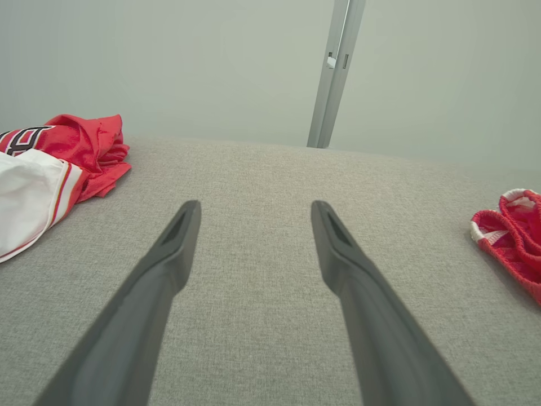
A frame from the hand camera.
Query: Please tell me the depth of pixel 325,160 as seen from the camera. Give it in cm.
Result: Approximately 44.8 centimetres.
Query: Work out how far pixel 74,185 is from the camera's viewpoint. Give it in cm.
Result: It's 27.0 centimetres away.
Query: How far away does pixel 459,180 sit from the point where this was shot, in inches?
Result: Looks like 17.7 inches.
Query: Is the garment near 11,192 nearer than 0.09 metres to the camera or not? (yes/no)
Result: No.
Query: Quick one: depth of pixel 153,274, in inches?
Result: 2.8 inches.
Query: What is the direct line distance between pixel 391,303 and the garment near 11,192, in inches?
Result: About 12.0 inches, straight-line.
